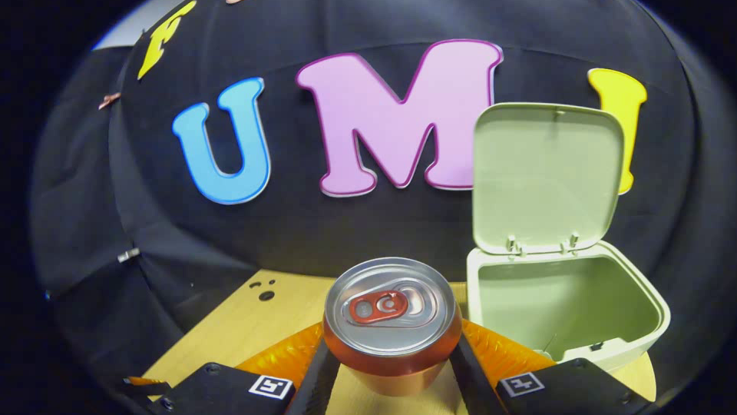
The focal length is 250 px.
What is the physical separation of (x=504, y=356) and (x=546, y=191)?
0.727ft

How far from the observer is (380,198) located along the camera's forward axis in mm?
483

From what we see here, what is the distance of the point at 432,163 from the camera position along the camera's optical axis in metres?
0.418

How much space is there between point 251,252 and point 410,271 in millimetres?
736

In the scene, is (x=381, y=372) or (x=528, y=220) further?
(x=528, y=220)

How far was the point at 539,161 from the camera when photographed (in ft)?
0.697

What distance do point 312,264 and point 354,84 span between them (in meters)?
0.543

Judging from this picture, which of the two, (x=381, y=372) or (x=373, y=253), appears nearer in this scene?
(x=381, y=372)

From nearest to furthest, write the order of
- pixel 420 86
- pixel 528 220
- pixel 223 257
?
1. pixel 528 220
2. pixel 420 86
3. pixel 223 257

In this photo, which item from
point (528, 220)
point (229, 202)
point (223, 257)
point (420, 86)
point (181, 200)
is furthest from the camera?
point (223, 257)

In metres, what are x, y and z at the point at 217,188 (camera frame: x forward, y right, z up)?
(0.541, -0.382, 0.057)

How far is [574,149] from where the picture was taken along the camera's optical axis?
0.191m

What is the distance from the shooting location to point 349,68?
36.1 centimetres

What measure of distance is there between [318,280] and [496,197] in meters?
0.645

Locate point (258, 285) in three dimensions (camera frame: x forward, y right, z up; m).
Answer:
(0.753, -0.384, -0.295)

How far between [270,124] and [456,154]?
0.362m

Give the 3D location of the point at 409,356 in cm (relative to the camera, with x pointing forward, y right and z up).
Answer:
(7.0, 1.3, -5.8)

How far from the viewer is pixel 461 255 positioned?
0.524m

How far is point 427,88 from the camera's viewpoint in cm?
35.3

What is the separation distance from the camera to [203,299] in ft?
2.481

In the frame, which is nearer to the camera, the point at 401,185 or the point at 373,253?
the point at 401,185

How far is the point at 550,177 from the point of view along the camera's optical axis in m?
0.215

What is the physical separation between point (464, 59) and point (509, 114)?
19.9 cm
